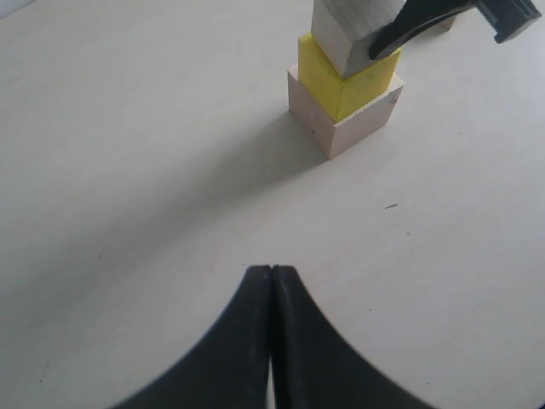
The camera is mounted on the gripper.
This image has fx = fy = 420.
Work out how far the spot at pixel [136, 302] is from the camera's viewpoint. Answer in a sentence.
The estimated depth of the spot at pixel [136, 302] from the camera is 41.9 cm.
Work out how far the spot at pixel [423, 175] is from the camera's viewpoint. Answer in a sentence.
The estimated depth of the spot at pixel [423, 175] from the camera is 44.5 cm.
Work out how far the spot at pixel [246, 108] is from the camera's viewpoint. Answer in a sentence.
The estimated depth of the spot at pixel [246, 108] from the camera is 48.4 cm.
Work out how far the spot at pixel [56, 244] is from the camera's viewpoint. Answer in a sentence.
The estimated depth of the spot at pixel [56, 244] from the camera is 44.4 cm.
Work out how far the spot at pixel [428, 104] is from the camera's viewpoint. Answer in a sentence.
The estimated depth of the spot at pixel [428, 104] from the camera is 47.2 cm.
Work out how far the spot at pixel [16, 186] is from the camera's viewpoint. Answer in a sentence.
The estimated depth of the spot at pixel [16, 186] from the camera is 46.8 cm.
